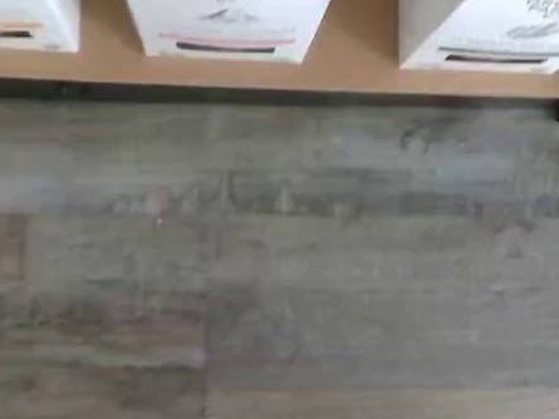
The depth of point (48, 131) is 628 mm.
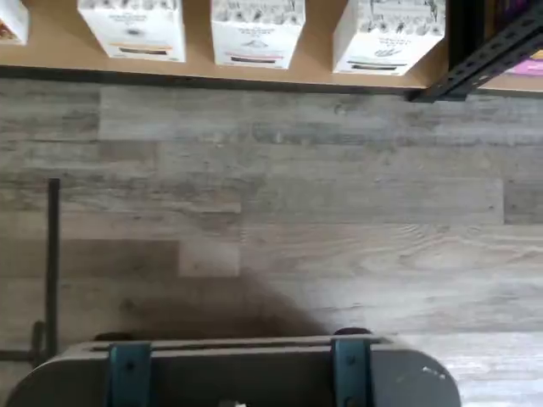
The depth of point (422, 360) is 585 mm.
